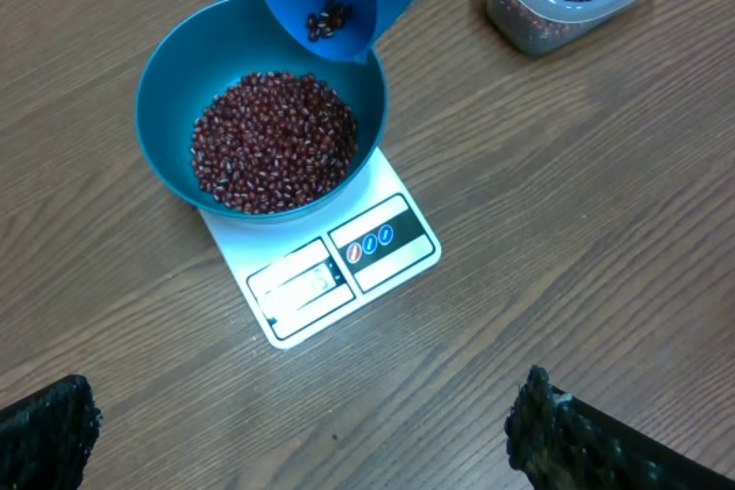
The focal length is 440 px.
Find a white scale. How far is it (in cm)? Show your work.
Pixel: (315, 264)
Opposite edges: (238, 283), (407, 192)
Size in the image = sqrt((407 - 238)^2 + (283 - 192)^2) = 192 px
Actual size: about 15.1 cm
Distance = focal length * actual size / size in the image = 440 * 15.1 / 192 = 34.6 cm
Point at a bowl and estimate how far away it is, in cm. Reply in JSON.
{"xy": [230, 41], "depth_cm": 33.5}
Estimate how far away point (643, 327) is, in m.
0.336
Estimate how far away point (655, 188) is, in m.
0.364
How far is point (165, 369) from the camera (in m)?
0.346
